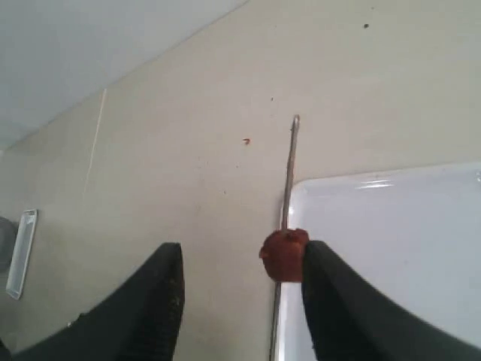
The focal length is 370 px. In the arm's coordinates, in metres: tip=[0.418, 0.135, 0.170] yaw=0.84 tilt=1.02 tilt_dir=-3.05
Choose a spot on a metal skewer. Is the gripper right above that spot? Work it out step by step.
Metal skewer: pixel (294, 131)
Where the gripper would land: (464, 271)
Error right in the image ≈ -0.144 m
Error up in the image ≈ 0.137 m
Image right, in the arm's axes = (cos(yaw), sin(yaw)) = (cos(0.84), sin(0.84)) = (0.667, 0.745)
Image up, in the arm's axes = (-sin(yaw), cos(yaw)) = (-0.745, 0.667)
Move = error right × image right + error up × image up = -0.144 × (0.667, 0.745) + 0.137 × (-0.745, 0.667) = (-0.198, -0.016) m
Goal = tip + move = (0.418, 0.135) + (-0.198, -0.016) = (0.220, 0.119) m
Length of the move = √((-0.198)² + (-0.016)²) = 0.199 m
Lined up (within 0.02 m)? 0.199 ≥ 0.02, so no
